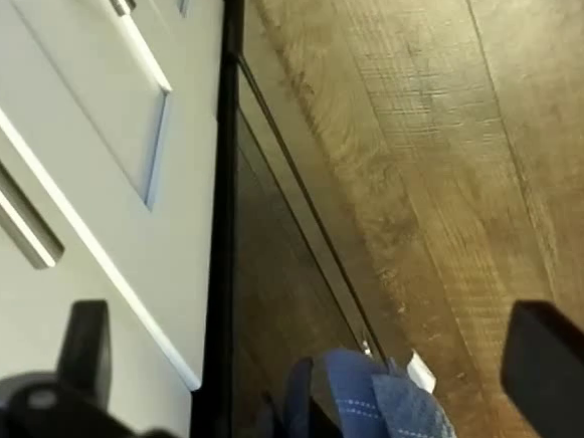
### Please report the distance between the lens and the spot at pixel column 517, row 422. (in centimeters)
The depth is 149.5 cm.

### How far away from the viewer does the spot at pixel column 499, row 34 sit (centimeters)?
Roughly 102.8 cm.

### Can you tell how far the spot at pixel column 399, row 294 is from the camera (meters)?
About 1.283 m from the camera.

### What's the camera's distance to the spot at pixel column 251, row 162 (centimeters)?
Its depth is about 65.1 cm.

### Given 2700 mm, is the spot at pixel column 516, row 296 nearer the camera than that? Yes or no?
yes

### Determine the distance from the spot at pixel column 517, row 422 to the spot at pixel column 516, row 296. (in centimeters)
33.8 cm or so.

